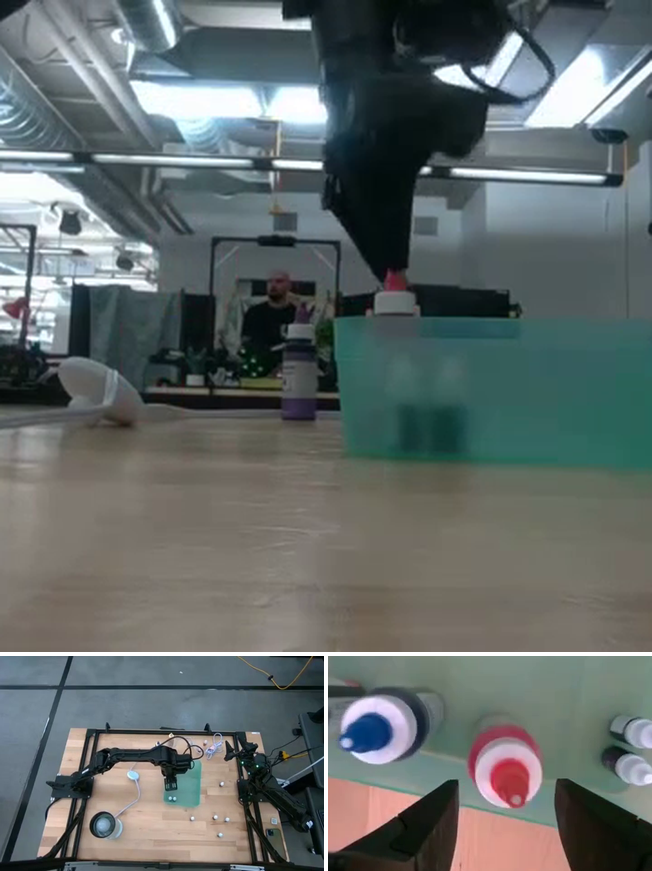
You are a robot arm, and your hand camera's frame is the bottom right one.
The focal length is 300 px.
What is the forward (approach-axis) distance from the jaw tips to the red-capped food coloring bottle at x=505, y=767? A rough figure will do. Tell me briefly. 10mm.
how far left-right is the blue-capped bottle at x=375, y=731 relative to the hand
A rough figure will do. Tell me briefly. Just about 48mm left.
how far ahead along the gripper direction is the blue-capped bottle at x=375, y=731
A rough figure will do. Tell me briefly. Around 6mm to go.
